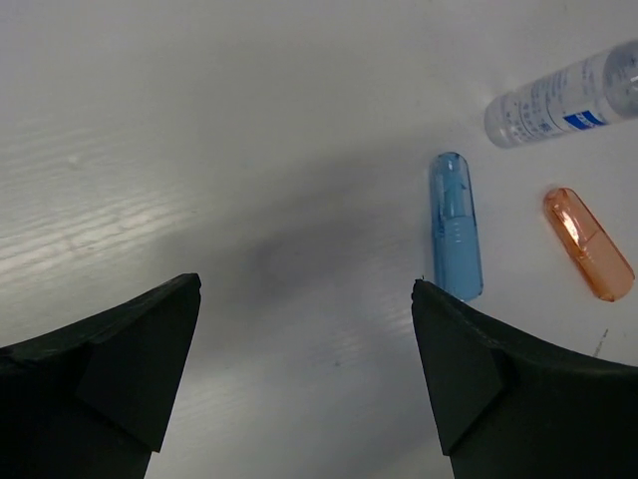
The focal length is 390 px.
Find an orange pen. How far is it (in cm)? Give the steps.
Pixel: (608, 273)
Edge pixels: (569, 255), (604, 231)
Size in the image = √((604 − 569)² + (255 − 231)²) = 42 px
Real size ≈ 2.5 cm
Distance from the camera = focal length × real size / size in the image = 390 × 2.5 / 42 = 23.2 cm
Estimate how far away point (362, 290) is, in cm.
22.0
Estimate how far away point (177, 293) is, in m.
0.13
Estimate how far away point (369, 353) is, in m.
0.22
